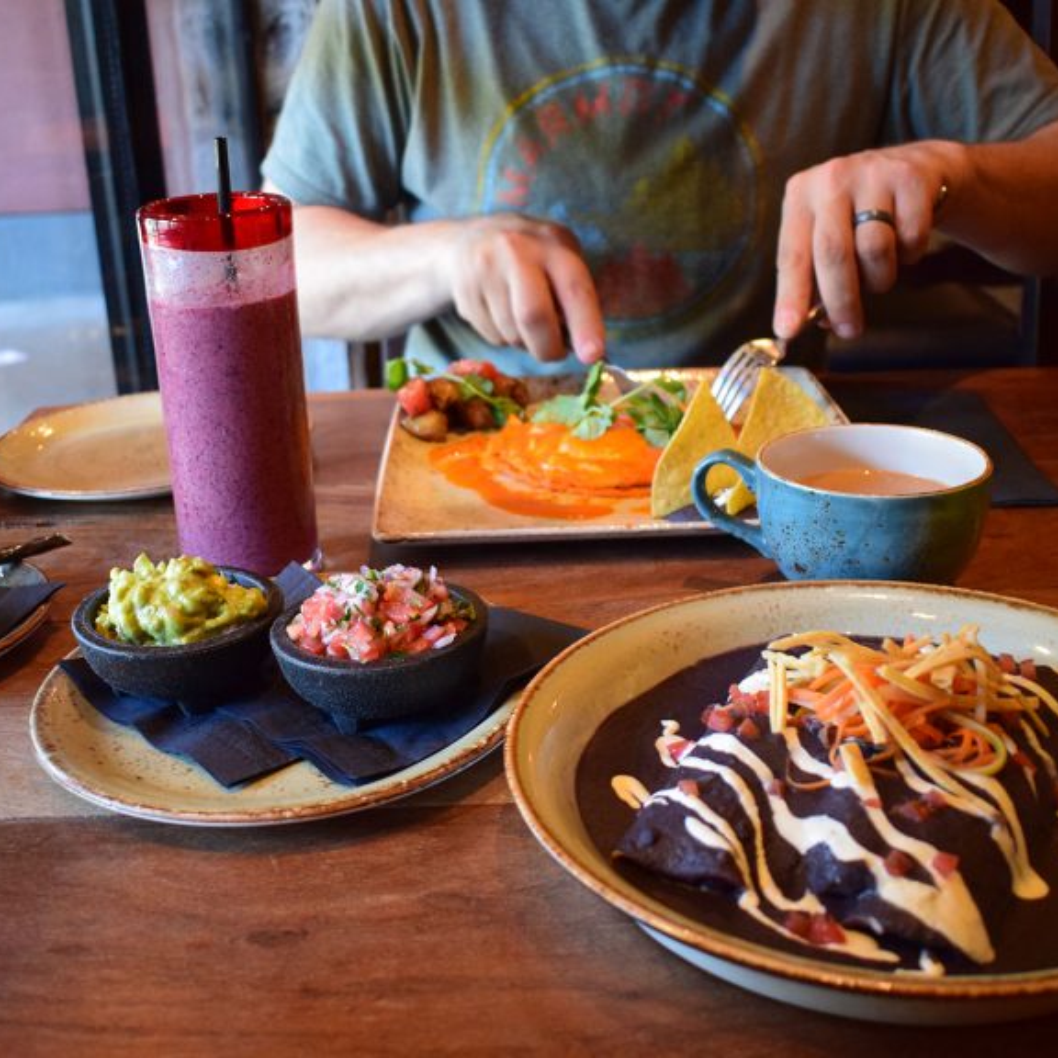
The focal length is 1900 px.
### which one is more distant the speckled rim plate at [193, 790] or the point at [449, 397]
(a) the speckled rim plate at [193, 790]
(b) the point at [449, 397]
(b)

### Any idea how far the speckled rim plate at [193, 790] is from the navy blue napkin at [313, 730]?
(a) 95 mm
(b) 12 mm
(c) 24 mm
(d) 47 mm
(d)

### Depth-wise, the rectangular serving plate at [483, 522] or the navy blue napkin at [313, 730]: which comes first?
(a) the rectangular serving plate
(b) the navy blue napkin
(b)

### Is the point at [236, 720] or the folded tortilla at [867, 829] the nearer one?
(a) the folded tortilla at [867, 829]
(b) the point at [236, 720]
(a)

### Given the purple smoothie glass at [230, 377] and the point at [664, 636], return the one farther from the camera.
(a) the point at [664, 636]
(b) the purple smoothie glass at [230, 377]
(b)

### Depth of the point at [785, 700] from the viewer?
(a) 149 mm
(b) 611 mm
(c) 301 mm
(b)

### what is distance between the purple smoothie glass at [230, 377] and the rectangular serving plate at [483, 522]
(a) 146 mm
(b) 317 mm
(c) 68 mm
(a)

### how far is it the point at [236, 720] to the folded tortilla at [867, 829]
(a) 431 mm
(b) 238 mm
(c) 131 mm
(b)

